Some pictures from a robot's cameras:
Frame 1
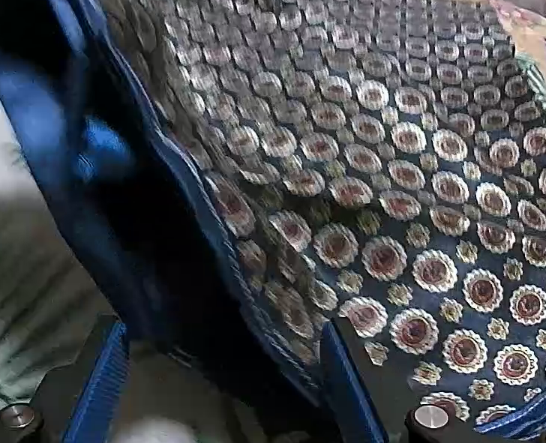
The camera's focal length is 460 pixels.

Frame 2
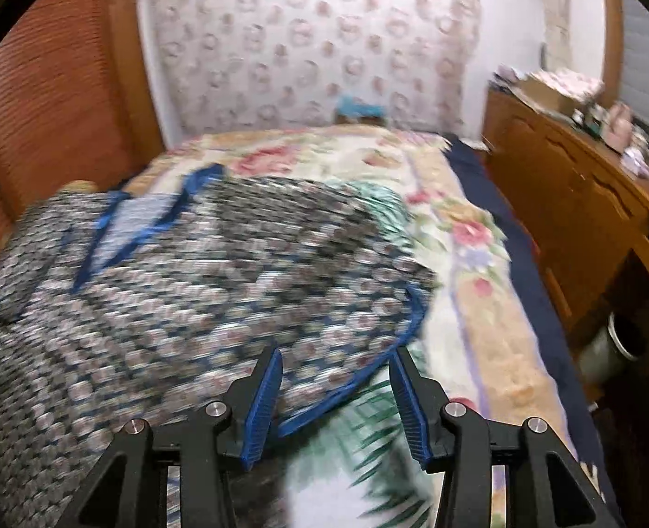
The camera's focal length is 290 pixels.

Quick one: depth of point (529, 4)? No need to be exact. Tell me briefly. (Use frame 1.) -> The z-distance from the camera to point (529, 4) is 1679 mm.
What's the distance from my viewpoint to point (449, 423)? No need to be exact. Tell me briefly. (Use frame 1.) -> The photo places point (449, 423) at a depth of 77 mm.
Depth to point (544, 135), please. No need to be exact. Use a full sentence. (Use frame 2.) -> The estimated depth of point (544, 135) from the camera is 1006 mm.
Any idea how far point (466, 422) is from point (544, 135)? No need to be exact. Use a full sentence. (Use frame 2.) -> Measured point to point, point (466, 422) and point (544, 135) are 1527 mm apart.
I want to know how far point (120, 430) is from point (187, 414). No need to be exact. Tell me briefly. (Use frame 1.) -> The 3D distance between point (120, 430) and point (187, 414) comes to 25 mm.
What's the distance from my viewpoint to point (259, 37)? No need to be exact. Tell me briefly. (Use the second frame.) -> In camera coordinates, point (259, 37) has a depth of 1476 mm.
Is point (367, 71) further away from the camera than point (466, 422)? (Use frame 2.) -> yep
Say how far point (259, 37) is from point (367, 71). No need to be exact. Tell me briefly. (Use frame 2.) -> Point (259, 37) and point (367, 71) sit about 760 mm from each other.
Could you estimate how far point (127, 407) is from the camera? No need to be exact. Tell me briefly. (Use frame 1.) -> Along the camera's viewing axis, point (127, 407) is 154 mm out.
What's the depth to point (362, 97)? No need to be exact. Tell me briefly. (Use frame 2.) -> Looking through the camera, point (362, 97) is about 1714 mm away.
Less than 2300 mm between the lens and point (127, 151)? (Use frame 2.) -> yep
